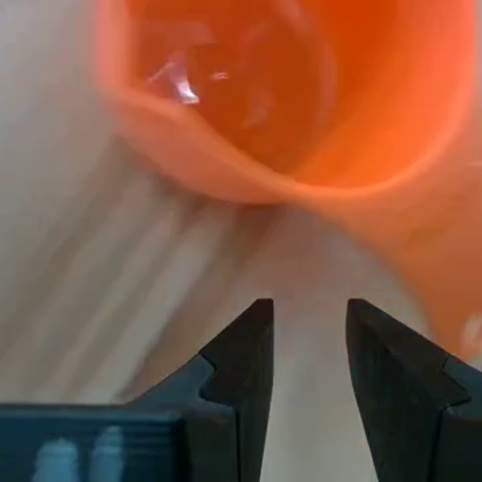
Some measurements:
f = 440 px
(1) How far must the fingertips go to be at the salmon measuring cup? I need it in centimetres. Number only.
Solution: 7
